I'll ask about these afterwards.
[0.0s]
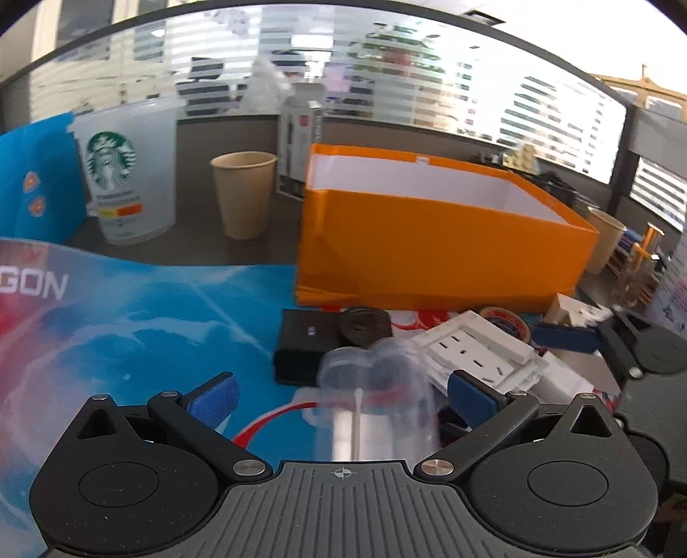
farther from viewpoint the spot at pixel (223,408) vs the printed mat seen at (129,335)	The printed mat seen at (129,335).
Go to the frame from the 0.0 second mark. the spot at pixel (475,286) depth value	263 millimetres.
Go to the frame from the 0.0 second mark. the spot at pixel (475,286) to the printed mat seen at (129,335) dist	295 millimetres.
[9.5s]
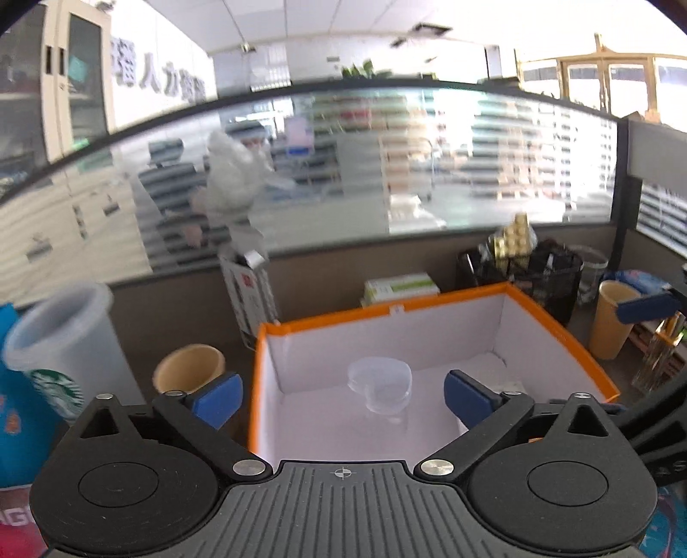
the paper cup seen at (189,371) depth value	314 millimetres.
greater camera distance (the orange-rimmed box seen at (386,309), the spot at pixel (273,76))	The spot at pixel (273,76).
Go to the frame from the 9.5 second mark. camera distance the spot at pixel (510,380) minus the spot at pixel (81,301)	74 millimetres.
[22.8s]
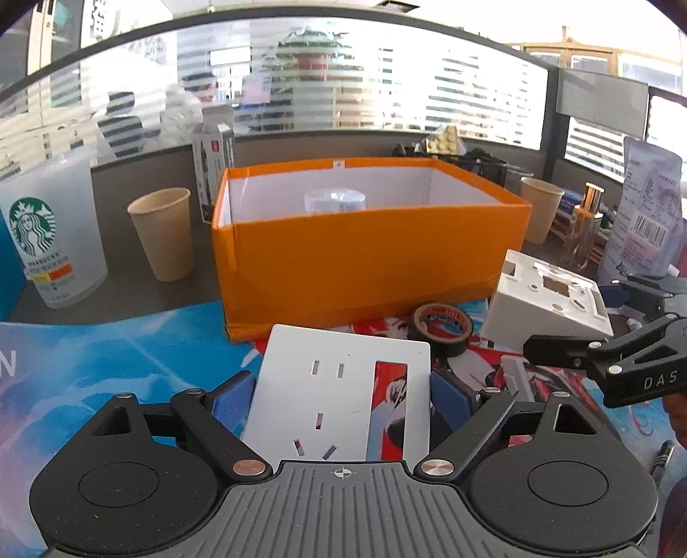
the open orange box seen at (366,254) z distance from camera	236 millimetres.
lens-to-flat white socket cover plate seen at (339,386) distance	143 millimetres.
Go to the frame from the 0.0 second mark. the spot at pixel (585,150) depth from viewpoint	475 millimetres.
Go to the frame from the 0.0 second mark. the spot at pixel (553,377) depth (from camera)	196 millimetres.
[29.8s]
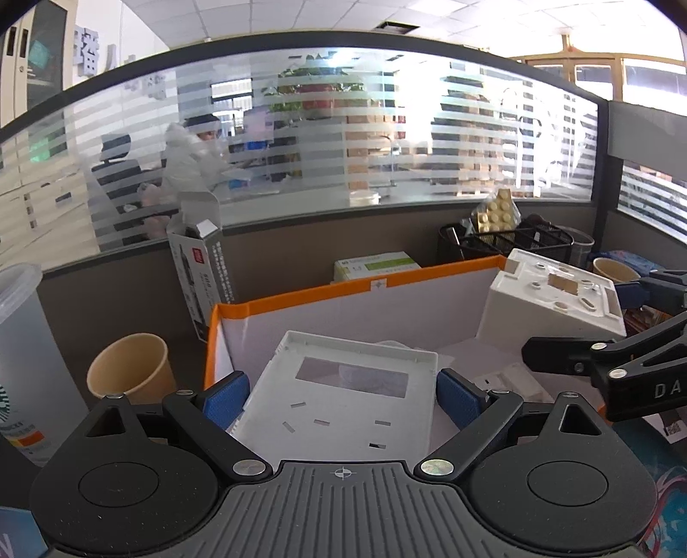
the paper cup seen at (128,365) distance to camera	229 millimetres.
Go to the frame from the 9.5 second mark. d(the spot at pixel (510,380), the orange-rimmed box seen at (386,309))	181 millimetres.
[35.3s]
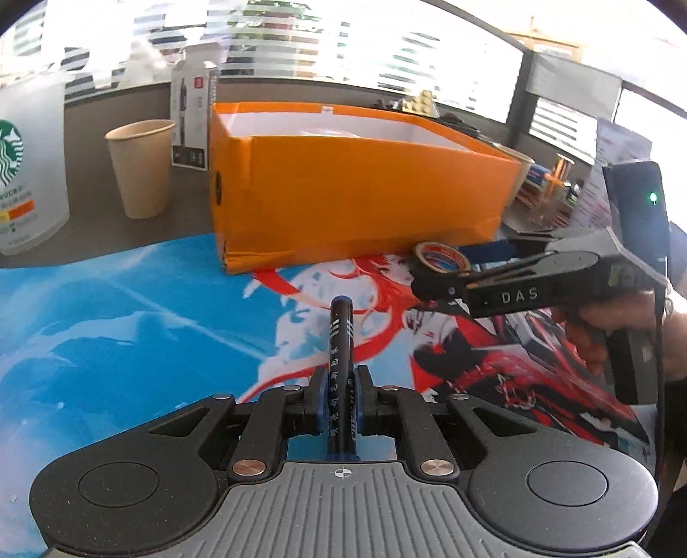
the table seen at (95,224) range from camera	261 millimetres.
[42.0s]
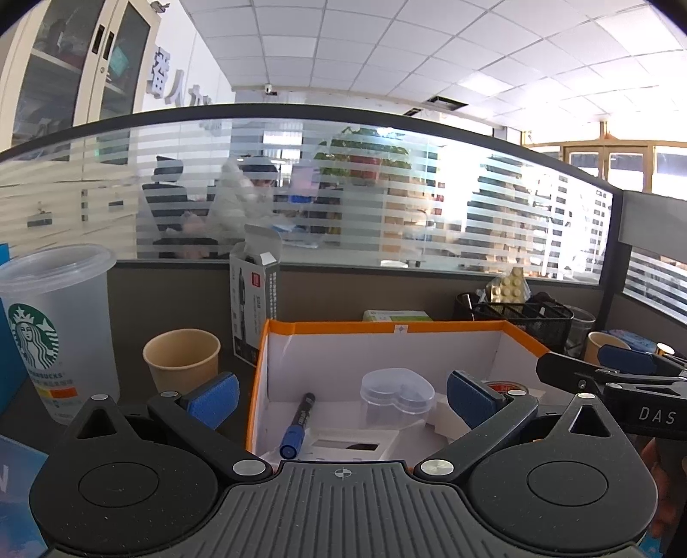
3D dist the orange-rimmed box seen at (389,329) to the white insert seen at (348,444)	135 millimetres.
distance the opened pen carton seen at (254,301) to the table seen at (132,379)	199 millimetres.
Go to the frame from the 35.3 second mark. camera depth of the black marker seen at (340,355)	145 millimetres.
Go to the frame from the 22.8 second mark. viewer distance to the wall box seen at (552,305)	163 millimetres.
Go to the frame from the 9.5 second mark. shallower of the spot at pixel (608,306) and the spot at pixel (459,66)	The spot at pixel (608,306).
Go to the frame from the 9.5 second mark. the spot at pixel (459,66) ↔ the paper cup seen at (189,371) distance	5754 millimetres.
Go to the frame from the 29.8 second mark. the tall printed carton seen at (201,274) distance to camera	297 millimetres.
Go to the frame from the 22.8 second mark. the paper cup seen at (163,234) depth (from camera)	298 millimetres.
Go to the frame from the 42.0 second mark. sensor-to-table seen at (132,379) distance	341 millimetres.
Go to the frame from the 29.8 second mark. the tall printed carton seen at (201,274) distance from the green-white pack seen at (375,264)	199 millimetres.
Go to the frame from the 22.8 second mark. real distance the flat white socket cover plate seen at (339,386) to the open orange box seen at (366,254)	119 millimetres.
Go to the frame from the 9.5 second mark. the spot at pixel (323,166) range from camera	377 millimetres.
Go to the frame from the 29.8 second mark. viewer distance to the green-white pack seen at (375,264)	381 millimetres.
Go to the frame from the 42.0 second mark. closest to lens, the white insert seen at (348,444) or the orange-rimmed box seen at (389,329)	The white insert.
